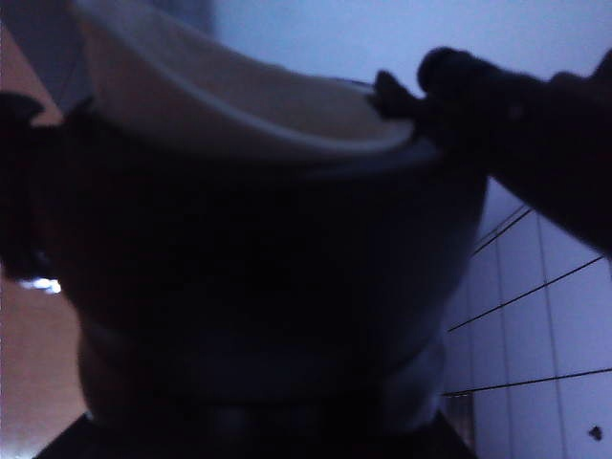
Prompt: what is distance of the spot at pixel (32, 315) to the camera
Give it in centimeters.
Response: 55.7 cm

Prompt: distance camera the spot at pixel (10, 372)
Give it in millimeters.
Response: 522 mm

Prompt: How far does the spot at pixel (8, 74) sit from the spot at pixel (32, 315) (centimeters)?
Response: 29.4 cm

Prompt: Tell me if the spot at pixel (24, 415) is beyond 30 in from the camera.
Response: No

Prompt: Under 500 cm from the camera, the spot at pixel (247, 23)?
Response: Yes

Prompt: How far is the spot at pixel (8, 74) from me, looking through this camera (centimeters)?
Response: 45.2 cm

